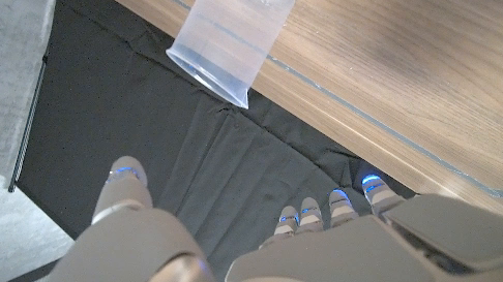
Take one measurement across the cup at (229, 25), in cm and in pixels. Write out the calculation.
True size ~ 6.4 cm
Edges: (191, 8), (272, 45)
Apparent size = sqrt((272 - 191)**2 + (45 - 8)**2) = 89 px
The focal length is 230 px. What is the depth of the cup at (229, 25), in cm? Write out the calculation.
Depth = focal length * true size / apparent size = 230 * 6.4 / 89 = 16.5 cm
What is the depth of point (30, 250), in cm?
105.7
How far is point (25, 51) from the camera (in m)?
0.659
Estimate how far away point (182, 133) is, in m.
0.672
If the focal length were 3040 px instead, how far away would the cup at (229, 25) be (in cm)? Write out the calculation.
Depth = focal length * true size / apparent size = 3040 * 6.4 / 89 = 218.6 cm
